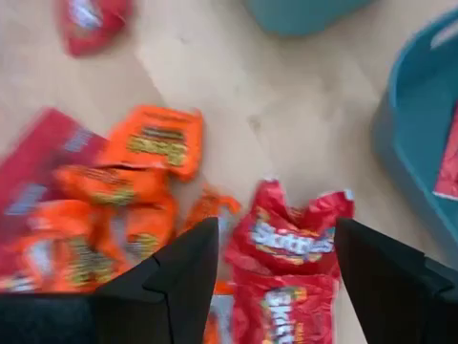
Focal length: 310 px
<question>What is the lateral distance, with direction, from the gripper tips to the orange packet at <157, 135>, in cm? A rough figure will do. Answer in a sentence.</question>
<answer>Measured left/right from the fingertips, the orange packet at <157, 135> sits 8 cm to the left.</answer>
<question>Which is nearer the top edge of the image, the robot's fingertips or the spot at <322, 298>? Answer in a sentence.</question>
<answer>The robot's fingertips are closer to the top edge than the spot at <322, 298>.</answer>
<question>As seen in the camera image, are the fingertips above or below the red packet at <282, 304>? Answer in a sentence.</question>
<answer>In the camera image, the fingertips are above the red packet at <282, 304>.</answer>
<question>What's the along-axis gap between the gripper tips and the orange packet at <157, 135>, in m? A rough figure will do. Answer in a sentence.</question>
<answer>The forward offset of the orange packet at <157, 135> from the gripper's fingertips along the gripper's axis is 0.12 m.</answer>
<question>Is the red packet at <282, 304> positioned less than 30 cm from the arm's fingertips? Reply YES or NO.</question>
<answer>YES.</answer>
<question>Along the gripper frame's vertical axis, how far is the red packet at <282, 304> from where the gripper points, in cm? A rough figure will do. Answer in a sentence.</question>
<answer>The up/down move of the end effector in its own frame that lines it up with the red packet at <282, 304> is 9 cm down.</answer>
